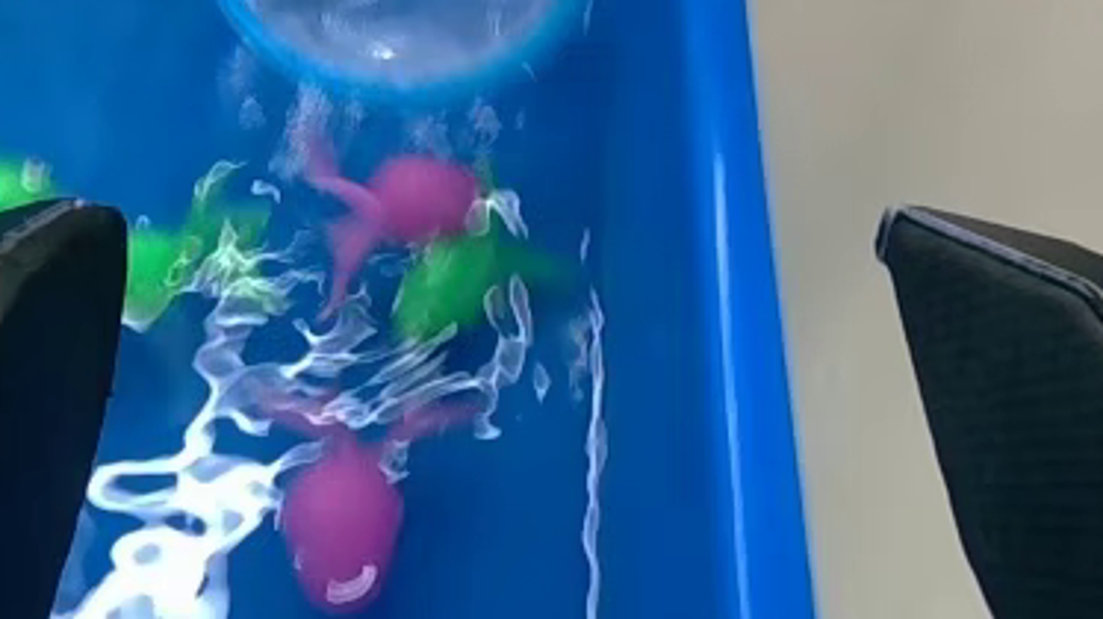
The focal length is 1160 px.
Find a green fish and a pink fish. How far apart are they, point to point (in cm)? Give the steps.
Green fish: pixel (452, 278), depth ~ 20.1 cm
Pink fish: pixel (420, 198), depth ~ 20.5 cm
Offset in the image plane ~ 1.5 cm
Depth offset = 20.5 - 20.1 = 0.4 cm
Total distance = sqrt(offset in the image plane**2 + depth offset**2) = sqrt(1.5**2 + 0.4**2) = 1.6 cm
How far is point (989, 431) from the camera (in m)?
0.082
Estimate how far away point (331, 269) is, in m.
0.205
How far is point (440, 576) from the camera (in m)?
0.178
